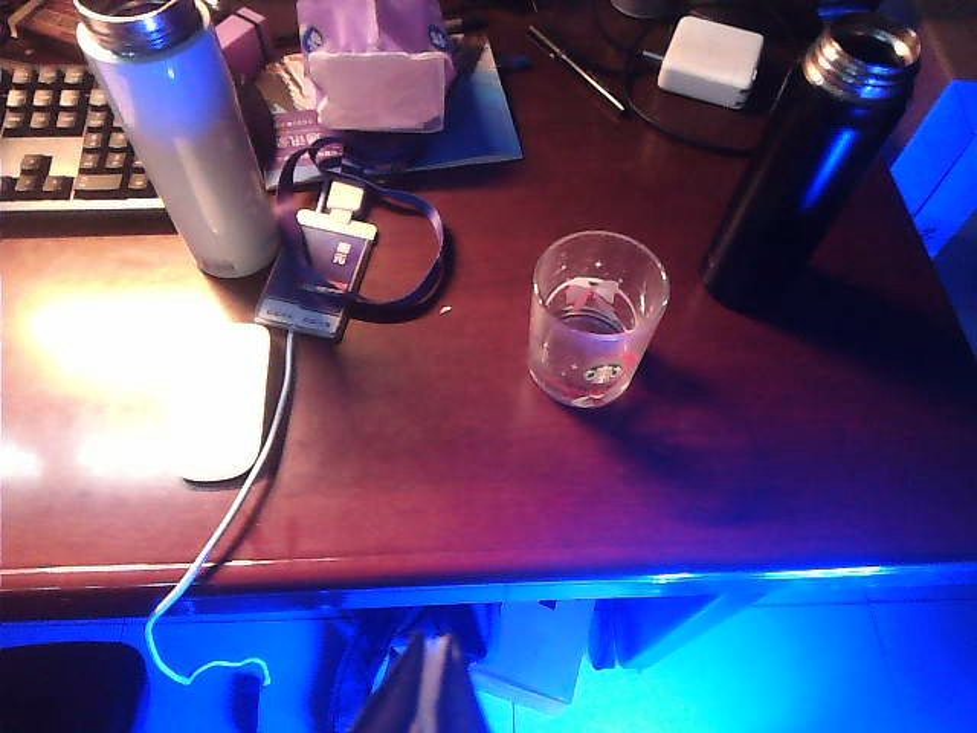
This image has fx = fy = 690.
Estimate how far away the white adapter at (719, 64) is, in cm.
59.4
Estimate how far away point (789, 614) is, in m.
1.189
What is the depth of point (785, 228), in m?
0.432
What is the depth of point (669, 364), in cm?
48.1
